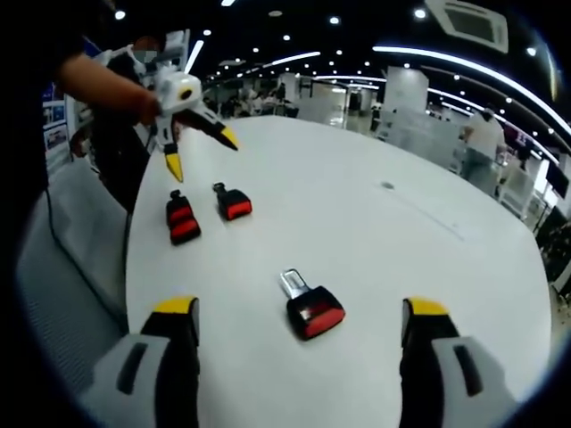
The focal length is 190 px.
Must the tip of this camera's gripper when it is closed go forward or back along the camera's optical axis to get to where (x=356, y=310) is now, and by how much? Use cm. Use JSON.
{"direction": "forward", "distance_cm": 6.8}

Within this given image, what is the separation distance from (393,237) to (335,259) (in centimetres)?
12.7

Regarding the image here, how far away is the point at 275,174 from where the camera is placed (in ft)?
1.60

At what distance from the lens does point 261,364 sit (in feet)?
0.47

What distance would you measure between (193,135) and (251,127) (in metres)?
0.39

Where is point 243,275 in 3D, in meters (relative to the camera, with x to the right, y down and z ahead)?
(-0.063, 0.074, 0.233)

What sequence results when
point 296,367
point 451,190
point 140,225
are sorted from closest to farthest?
point 296,367, point 140,225, point 451,190

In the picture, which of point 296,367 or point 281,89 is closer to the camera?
point 296,367

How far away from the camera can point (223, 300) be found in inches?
7.87

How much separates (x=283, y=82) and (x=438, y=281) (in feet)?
21.56

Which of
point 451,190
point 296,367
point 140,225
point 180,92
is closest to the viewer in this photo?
point 296,367

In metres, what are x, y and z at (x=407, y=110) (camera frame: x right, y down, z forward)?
(0.743, -0.693, 0.885)

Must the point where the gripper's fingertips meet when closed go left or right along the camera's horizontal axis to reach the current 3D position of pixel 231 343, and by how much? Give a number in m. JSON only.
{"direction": "left", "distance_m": 0.066}

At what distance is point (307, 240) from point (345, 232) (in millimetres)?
69

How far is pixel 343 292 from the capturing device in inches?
8.46

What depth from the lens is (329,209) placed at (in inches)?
14.16

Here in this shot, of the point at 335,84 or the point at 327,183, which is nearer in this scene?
the point at 327,183

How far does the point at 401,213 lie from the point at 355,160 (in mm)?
319

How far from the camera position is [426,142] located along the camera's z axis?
2.831 feet

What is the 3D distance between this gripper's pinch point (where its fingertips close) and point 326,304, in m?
0.06

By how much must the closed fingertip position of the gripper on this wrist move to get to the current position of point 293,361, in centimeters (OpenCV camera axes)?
(-0.2, 8.0, 2.1)

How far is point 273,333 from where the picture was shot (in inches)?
6.76

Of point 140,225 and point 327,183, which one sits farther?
point 327,183

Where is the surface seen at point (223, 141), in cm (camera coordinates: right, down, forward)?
(-11.9, -13.6, 29.7)

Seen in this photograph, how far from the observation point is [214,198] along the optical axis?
0.38 meters

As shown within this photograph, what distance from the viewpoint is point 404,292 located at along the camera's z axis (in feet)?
0.69

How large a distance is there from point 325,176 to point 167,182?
0.46 meters
